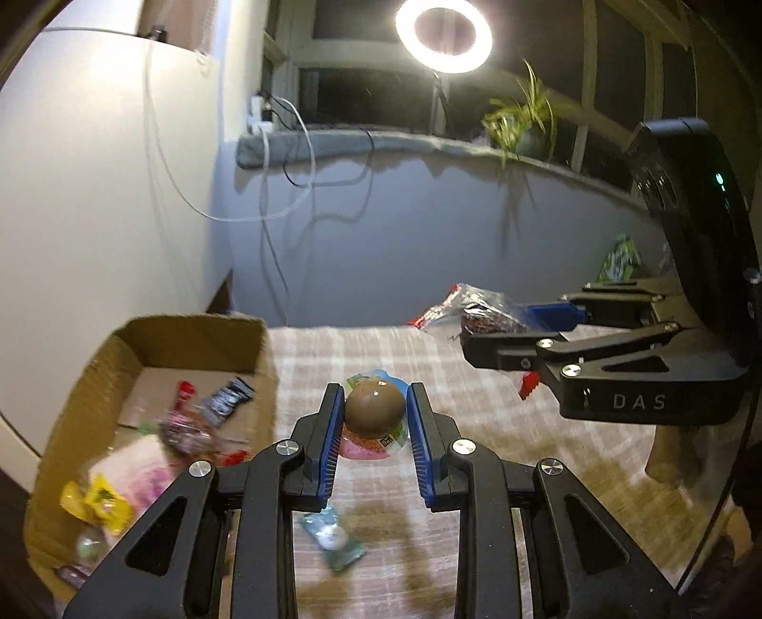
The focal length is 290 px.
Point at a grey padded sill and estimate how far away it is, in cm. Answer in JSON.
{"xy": [329, 143], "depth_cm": 53.9}
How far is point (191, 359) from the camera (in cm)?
24.5
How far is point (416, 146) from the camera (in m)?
0.557
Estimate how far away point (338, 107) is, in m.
1.098
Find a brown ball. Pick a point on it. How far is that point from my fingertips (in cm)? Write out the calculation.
Where the fingertips would meet: pixel (375, 392), depth ≈ 13.1 cm
Brown ball: pixel (374, 409), depth ≈ 10.6 cm
Forward = object depth − fingertip depth = 10.6 − 13.1 = -2.5 cm
Right of the fingertips ≈ 0.0 cm
Down from the fingertips ≈ 0.0 cm
Total distance = √(forward² + right² + down²) = √((-2.5)² + 0.0² + 0.0²) = 2.5 cm
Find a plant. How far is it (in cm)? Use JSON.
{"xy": [512, 121], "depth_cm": 53.4}
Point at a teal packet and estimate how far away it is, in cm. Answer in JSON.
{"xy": [342, 549], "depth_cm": 14.3}
